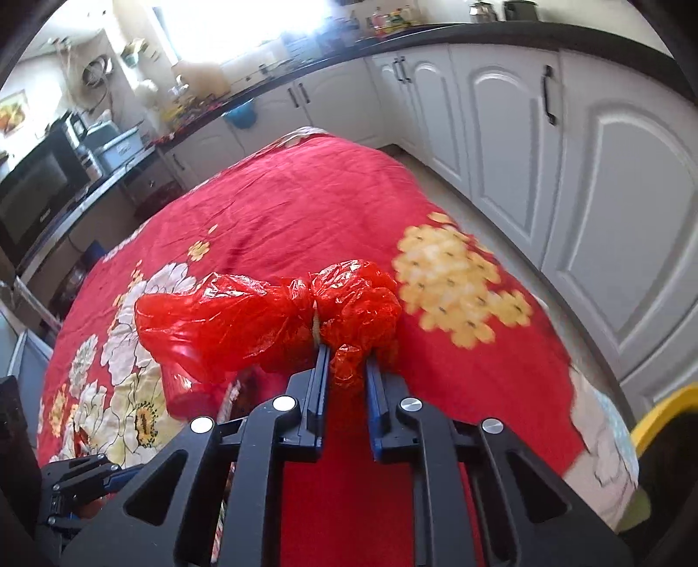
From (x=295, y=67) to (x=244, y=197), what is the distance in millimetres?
1672

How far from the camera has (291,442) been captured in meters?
0.066

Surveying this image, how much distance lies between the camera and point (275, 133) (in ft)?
4.150

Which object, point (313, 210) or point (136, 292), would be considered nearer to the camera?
point (313, 210)

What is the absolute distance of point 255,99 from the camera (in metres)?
1.108

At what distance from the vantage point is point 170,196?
115.8 centimetres

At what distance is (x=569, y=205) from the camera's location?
40.5 centimetres

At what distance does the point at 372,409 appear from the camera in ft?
0.256

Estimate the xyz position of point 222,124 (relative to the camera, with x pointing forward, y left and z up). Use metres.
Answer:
(1.151, 0.677, 0.884)

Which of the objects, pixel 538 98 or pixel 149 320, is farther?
pixel 538 98

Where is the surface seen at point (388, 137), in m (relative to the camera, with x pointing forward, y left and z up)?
(1.419, -0.249, 0.901)

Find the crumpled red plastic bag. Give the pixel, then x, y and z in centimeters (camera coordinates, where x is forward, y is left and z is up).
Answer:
(261, 323), at (11.5, 3.8, -1.6)

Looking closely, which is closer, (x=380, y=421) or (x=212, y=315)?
(x=380, y=421)

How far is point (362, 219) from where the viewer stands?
0.204 metres

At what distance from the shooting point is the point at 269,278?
0.202m

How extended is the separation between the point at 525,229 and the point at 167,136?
170.4cm

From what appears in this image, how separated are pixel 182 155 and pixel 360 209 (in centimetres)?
154.4

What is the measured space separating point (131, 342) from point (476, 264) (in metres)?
0.326
